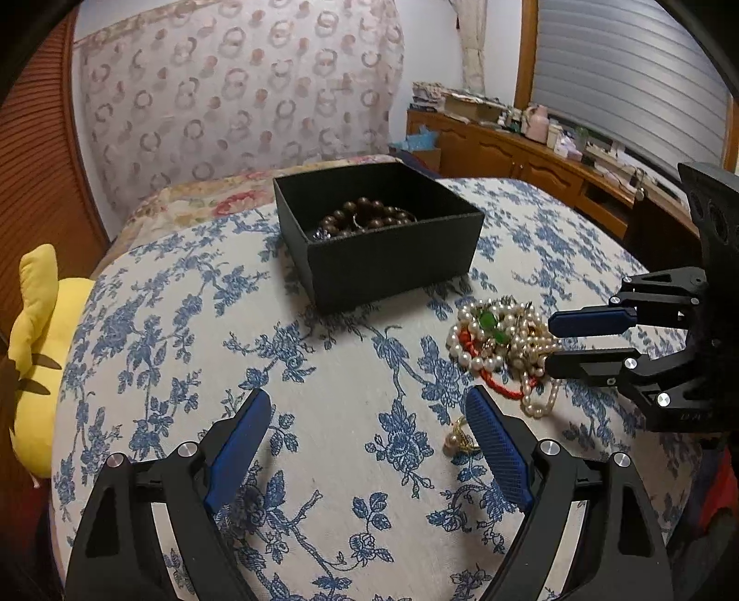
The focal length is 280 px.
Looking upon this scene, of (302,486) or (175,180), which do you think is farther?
(175,180)

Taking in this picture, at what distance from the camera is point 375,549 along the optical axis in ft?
0.30

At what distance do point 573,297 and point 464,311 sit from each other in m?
0.13

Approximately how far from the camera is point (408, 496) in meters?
0.11

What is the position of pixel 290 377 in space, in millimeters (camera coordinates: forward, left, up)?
(153, 44, -35)

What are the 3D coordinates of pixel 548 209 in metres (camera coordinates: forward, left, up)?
(0.349, -0.274, 0.160)

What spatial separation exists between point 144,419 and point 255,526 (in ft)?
0.31

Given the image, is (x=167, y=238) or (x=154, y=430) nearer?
(x=154, y=430)

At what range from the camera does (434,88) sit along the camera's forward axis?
1.60 m

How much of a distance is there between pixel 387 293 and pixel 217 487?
0.16m

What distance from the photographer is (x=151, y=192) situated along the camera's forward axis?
4.651ft

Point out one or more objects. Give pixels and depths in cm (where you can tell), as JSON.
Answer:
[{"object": "blue-flowered cloth", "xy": [324, 370], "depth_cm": 15.7}, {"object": "black box", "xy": [384, 264], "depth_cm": 17.3}, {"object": "gold ring", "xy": [460, 439]}, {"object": "yellow plush", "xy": [37, 352]}]

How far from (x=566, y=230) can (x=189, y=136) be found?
2067 millimetres

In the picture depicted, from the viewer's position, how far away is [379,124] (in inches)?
71.49

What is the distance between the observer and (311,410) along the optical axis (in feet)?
0.46

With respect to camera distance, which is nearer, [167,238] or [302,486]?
[302,486]

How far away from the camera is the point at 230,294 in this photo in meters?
0.20

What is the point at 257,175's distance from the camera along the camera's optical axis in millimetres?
1148
